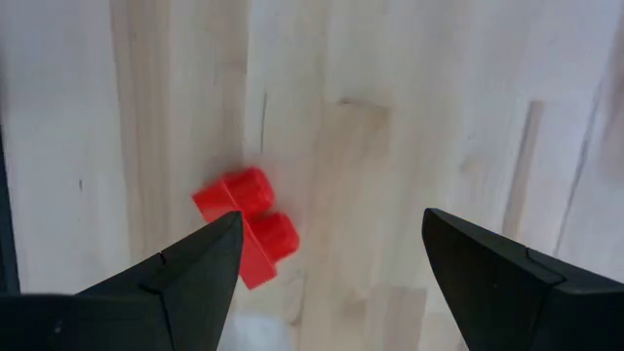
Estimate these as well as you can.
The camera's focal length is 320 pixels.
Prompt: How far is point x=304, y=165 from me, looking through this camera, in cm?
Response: 19.8 centimeters or so.

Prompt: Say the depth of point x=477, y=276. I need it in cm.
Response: Somewhere near 8.1 centimeters.

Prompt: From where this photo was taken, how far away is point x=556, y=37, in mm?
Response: 191 millimeters, roughly.

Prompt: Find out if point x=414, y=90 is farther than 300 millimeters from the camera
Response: No.

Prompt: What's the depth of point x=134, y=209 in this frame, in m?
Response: Around 0.197 meters.

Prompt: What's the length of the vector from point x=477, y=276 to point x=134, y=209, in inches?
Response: The distance is about 7.6 inches.

